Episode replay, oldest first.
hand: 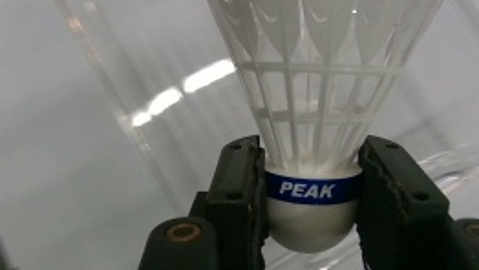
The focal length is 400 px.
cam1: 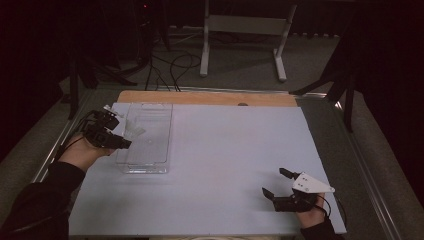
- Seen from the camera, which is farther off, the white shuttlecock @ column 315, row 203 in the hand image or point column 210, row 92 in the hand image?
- point column 210, row 92 in the hand image
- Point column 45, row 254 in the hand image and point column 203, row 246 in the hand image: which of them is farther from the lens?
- point column 45, row 254 in the hand image
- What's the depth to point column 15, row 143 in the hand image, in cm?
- 25.3 centimetres
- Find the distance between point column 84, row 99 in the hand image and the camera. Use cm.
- 25.5 centimetres
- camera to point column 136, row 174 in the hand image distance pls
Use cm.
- 24.5 centimetres
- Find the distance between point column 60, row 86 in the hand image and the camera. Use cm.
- 25.7 centimetres
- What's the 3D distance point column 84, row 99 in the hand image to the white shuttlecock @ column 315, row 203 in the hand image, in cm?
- 20.6 centimetres
